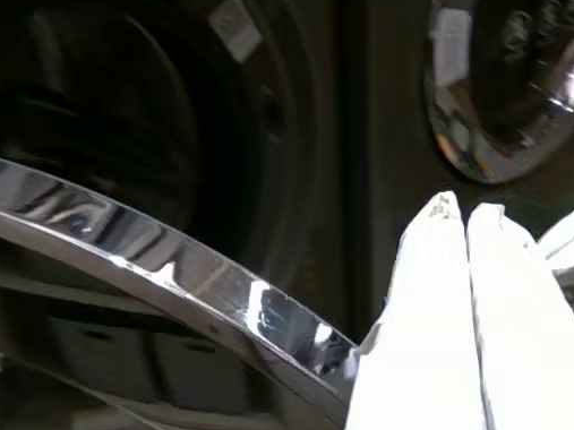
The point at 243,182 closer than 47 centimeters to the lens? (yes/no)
No.
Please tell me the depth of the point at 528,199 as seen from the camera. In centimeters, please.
117.7 centimeters.
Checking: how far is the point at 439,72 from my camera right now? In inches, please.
35.7 inches.
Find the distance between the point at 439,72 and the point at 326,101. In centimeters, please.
16.6 centimeters.
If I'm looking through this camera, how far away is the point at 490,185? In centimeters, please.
107.7 centimeters.
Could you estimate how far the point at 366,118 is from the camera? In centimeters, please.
90.6 centimeters.
